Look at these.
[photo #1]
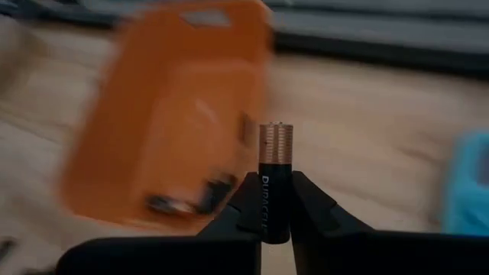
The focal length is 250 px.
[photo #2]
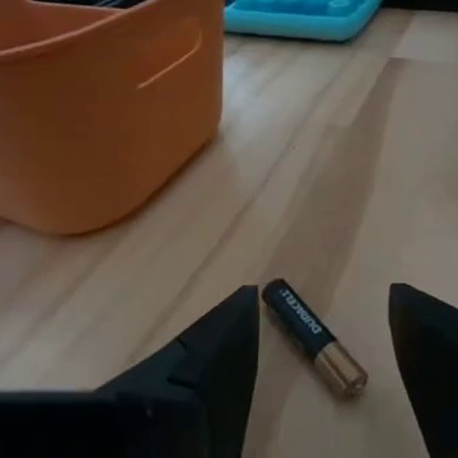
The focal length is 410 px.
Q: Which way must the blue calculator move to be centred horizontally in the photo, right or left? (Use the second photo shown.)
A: left
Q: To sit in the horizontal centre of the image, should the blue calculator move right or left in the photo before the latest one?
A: left
